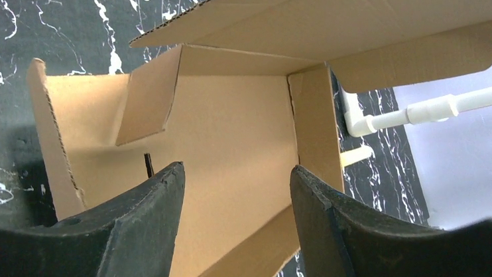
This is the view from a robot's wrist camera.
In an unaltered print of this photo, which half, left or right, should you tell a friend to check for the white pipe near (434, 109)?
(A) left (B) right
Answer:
B
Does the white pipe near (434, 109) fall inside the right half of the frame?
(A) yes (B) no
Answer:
A
